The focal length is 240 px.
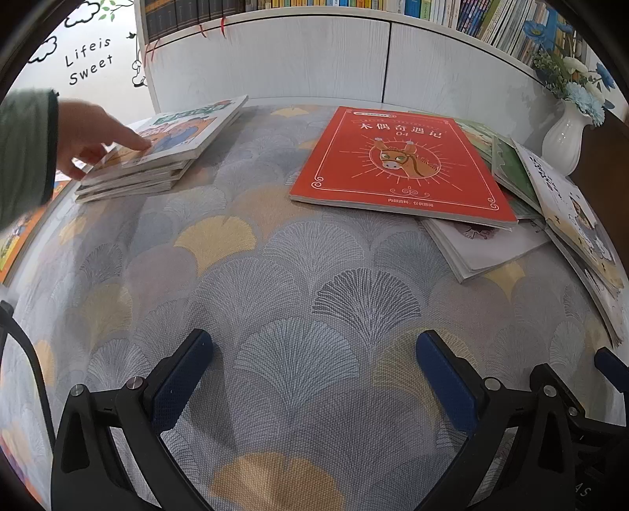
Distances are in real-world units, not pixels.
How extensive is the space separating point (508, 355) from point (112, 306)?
0.25 meters

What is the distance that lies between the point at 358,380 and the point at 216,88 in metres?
0.53

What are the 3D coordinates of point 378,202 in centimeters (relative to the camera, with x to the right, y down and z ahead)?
(4.5, -4.0, 15.6)

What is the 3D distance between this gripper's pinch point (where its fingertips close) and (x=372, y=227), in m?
0.08

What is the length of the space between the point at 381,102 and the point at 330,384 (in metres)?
0.48

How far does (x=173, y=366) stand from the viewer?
2.97 inches

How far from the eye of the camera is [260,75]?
13.86 inches

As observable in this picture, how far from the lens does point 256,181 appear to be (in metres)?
0.19

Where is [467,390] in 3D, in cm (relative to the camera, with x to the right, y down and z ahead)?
(5.2, 4.3, 6.1)

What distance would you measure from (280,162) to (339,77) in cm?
29.5

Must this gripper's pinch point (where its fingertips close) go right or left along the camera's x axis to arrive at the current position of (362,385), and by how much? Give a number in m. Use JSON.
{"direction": "right", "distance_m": 0.023}

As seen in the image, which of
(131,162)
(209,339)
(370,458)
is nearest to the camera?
(370,458)

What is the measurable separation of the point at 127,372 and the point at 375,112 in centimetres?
37.4

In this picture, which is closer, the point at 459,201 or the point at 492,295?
the point at 492,295

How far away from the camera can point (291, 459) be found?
0.08 metres

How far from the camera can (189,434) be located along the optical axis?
8.2 centimetres

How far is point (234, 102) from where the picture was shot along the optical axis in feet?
0.92

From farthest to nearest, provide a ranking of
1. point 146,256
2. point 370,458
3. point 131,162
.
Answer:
point 131,162, point 146,256, point 370,458

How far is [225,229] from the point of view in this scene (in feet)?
0.52

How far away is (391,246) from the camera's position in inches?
5.81

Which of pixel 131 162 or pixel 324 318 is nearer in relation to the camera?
pixel 324 318

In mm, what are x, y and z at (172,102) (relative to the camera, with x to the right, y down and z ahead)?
(-309, -356, 385)

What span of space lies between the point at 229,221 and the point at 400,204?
118 millimetres

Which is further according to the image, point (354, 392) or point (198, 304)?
point (198, 304)

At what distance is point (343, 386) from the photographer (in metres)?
0.10

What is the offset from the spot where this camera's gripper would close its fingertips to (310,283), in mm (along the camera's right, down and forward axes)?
(0, -23, 2)

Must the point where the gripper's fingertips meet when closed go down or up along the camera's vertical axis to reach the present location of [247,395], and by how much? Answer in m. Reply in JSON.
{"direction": "down", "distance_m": 0.026}
